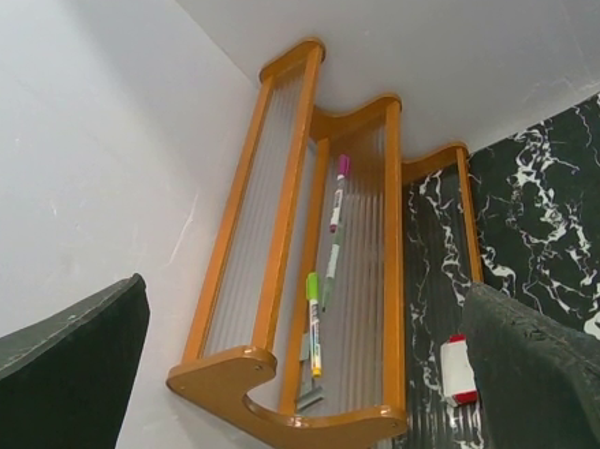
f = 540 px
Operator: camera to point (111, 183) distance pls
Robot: About 0.494 metres from the camera.
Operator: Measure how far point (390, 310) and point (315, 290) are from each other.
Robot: It comes to 0.114 metres.
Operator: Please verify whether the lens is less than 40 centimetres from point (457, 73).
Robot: No.
